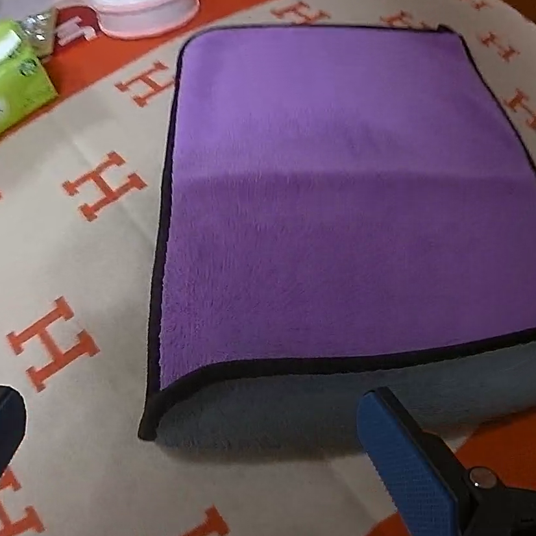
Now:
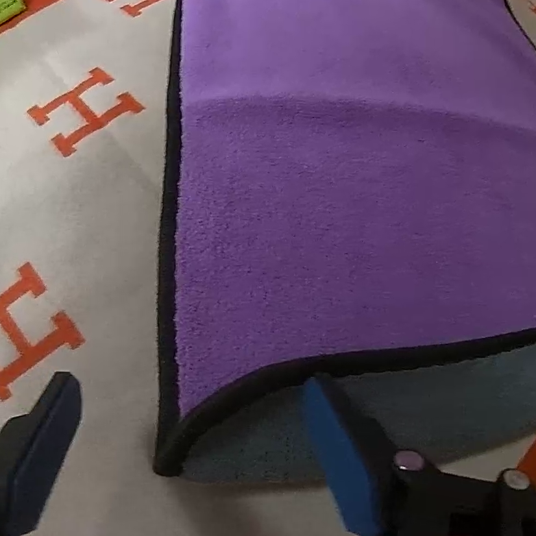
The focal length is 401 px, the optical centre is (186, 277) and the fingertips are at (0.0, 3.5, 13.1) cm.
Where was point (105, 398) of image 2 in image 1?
[110, 389]
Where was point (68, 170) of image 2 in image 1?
[91, 231]
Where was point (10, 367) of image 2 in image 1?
[46, 368]
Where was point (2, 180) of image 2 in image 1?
[43, 236]
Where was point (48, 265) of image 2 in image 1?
[76, 298]
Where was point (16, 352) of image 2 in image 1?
[50, 358]
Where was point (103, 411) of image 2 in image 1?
[108, 398]
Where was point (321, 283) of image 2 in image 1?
[264, 312]
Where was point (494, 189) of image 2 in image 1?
[422, 233]
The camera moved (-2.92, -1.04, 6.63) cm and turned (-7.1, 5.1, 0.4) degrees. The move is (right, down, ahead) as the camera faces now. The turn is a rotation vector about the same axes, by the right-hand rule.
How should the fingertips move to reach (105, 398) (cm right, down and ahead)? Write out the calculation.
In image 1: (110, 389)
Lens distortion: small
With the camera's turn undone = (110, 389) rotated by (7.1, -5.1, -0.4) degrees = (75, 339)
Shift in y = 339 - 398 = -59 px
Pixels from centre = 339 - 277 = 62 px
Depth = (focal length * move down - pixels from centre * move ahead) / shift = (401 * (-1.04) - 62 * 6.63) / (-59) = (-417.04 - 411.06) / (-59) = -828.1 / (-59) = 14.0 cm
Right of the camera: about -3.0 cm
Down from the camera: about 4.4 cm
Offset = (right, down, depth) - fingertips = (-3.0, 4.4, 14.0) - (0.0, 3.5, 13.1) = (-3.0, 0.9, 0.9) cm
Between the fingers? maybe
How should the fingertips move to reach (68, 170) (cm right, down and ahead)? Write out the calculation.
In image 1: (91, 231)
Lens distortion: too large to triangulate
Estimated depth: about 17.4 cm
Right of the camera: about -5.4 cm
Down from the camera: about -4.9 cm
Offset = (right, down, depth) - fingertips = (-5.4, -4.9, 17.4) - (0.0, 3.5, 13.1) = (-5.4, -8.4, 4.3) cm
Between the fingers? no
